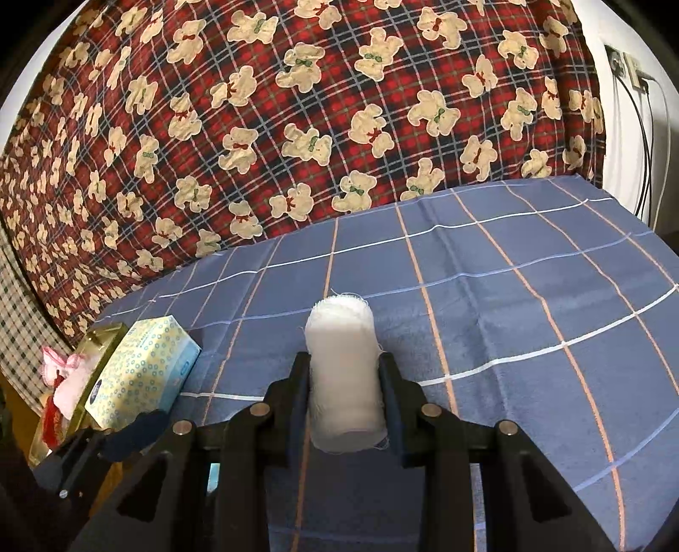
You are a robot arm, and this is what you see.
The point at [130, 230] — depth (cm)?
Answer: The camera is 38.6 cm from the point at [130, 230].
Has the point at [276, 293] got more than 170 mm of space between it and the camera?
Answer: yes
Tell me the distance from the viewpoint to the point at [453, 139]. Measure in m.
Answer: It's roughly 0.312 m from the lens.
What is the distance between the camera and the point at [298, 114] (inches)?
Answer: Approximately 12.0 in.
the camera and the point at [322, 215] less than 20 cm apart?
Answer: no
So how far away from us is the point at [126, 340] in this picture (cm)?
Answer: 20.0 cm, roughly.
